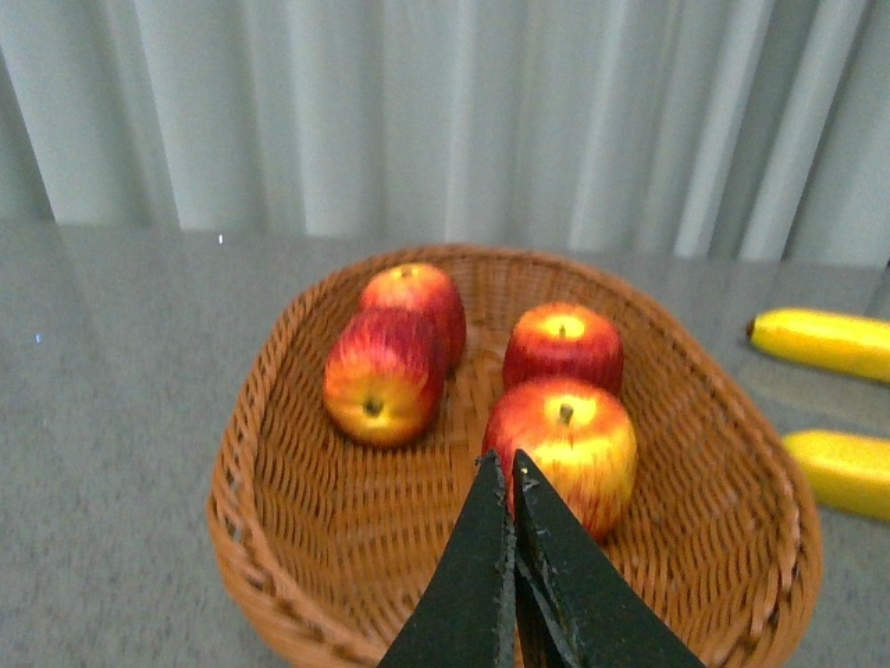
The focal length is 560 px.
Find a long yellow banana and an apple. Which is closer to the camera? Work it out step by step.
Long yellow banana: at (848, 344), depth ≈ 40.0 cm
Apple: at (570, 425), depth ≈ 23.1 cm
Comparison: 23.1 < 40.0
Closer: apple
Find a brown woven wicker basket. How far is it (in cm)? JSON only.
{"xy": [328, 528], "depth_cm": 25.5}
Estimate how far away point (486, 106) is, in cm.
56.2
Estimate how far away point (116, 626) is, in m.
0.224
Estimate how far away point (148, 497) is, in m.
0.284
